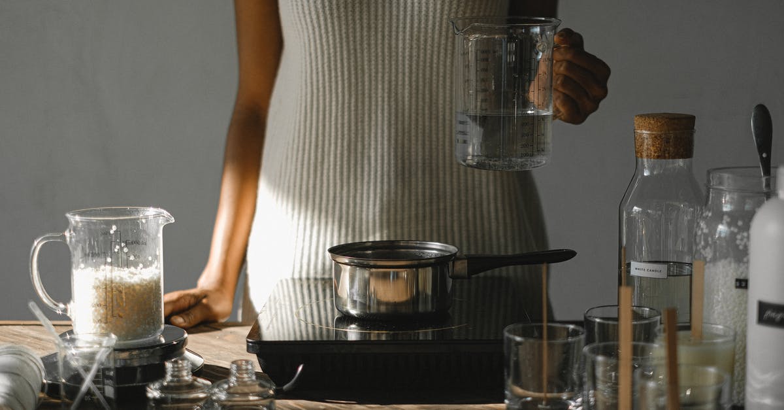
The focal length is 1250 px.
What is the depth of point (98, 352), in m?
1.227
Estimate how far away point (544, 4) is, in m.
1.808
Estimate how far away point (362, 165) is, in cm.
173.3
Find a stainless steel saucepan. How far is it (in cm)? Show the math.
Location: (410, 276)
Edge pixels: (334, 285), (575, 254)
Span in pixels = sqrt((575 - 334)^2 + (285 - 254)^2) = 243 px
Actual span: about 25.7 cm
Distance = focal length * actual span / span in pixels = 1250 * 25.7 / 243 = 132.2 cm
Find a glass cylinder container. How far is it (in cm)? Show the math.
Location: (730, 251)
Edge pixels: (730, 169), (734, 399)
Span in pixels = sqrt((734 - 730)^2 + (399 - 169)^2) = 230 px
Actual span: about 22.3 cm
Distance = focal length * actual span / span in pixels = 1250 * 22.3 / 230 = 121.2 cm
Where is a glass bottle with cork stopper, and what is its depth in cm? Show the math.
Location: (661, 214)
Edge pixels: (656, 308), (664, 113)
Span in pixels = sqrt((664 - 656)^2 + (308 - 113)^2) = 195 px
Actual span: about 21.2 cm
Distance = focal length * actual span / span in pixels = 1250 * 21.2 / 195 = 135.9 cm
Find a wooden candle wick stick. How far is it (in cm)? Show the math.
Location: (545, 332)
Edge pixels: (545, 263), (545, 403)
Span in pixels = 403 - 263 = 140 px
Actual span: about 12.8 cm
Distance = focal length * actual span / span in pixels = 1250 * 12.8 / 140 = 114.3 cm
